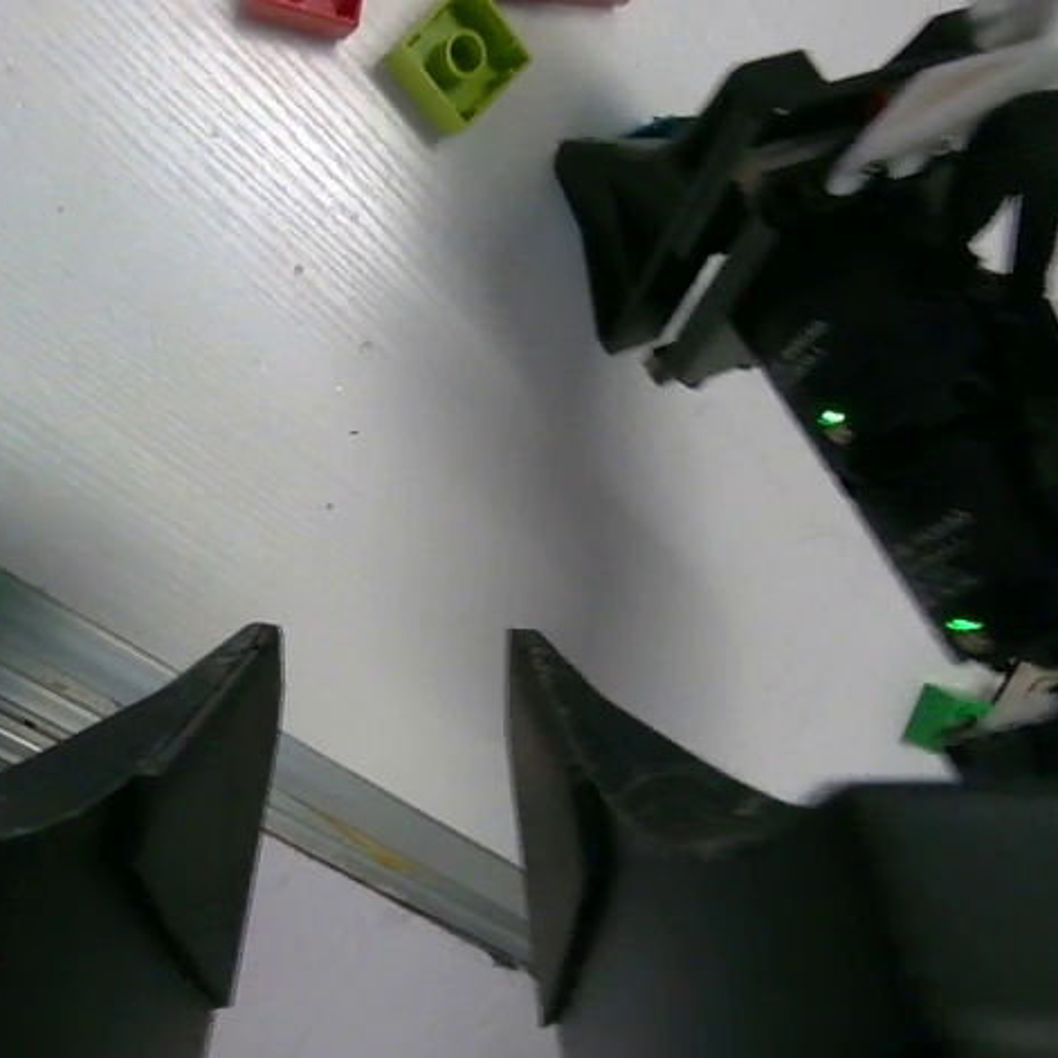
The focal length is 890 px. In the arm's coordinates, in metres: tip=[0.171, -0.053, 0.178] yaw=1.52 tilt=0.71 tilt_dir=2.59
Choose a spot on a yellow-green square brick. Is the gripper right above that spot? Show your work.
Yellow-green square brick: pixel (461, 55)
Going straight down, the gripper lands at: (219, 471)
Offset right in the image ~ 0.081 m
Offset up in the image ~ 0.131 m
Image right, in the arm's axes = (cos(yaw), sin(yaw)) = (cos(1.52), sin(1.52)) = (0.051, 0.999)
Image up, in the arm's axes = (-sin(yaw), cos(yaw)) = (-0.999, 0.051)
Move = offset right * image right + offset up * image up = 0.081 * (0.051, 0.999) + 0.131 * (-0.999, 0.051) = (-0.127, 0.088) m
New position = tip + move = (0.171, -0.053) + (-0.127, 0.088) = (0.044, 0.035) m
Length of the move = sqrt((-0.127)**2 + 0.088**2) = 0.155 m
Lined up (within 0.02 m)? 0.155 >= 0.02, so no
